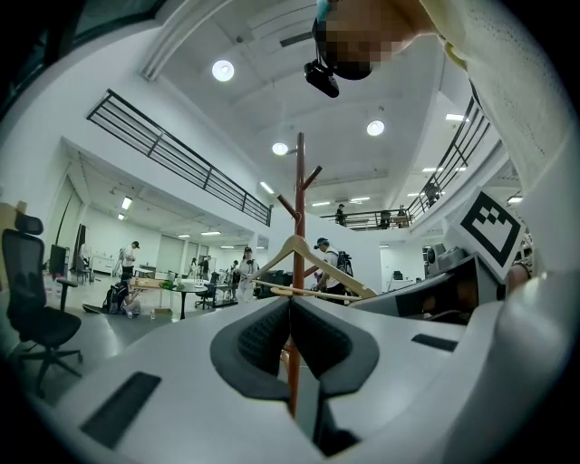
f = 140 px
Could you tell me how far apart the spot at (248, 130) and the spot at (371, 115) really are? ~4.38 m.
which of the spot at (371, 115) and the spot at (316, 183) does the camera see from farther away The spot at (316, 183).
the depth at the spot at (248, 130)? ~4.34 m.
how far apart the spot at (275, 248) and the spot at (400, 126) ~6.85 m.
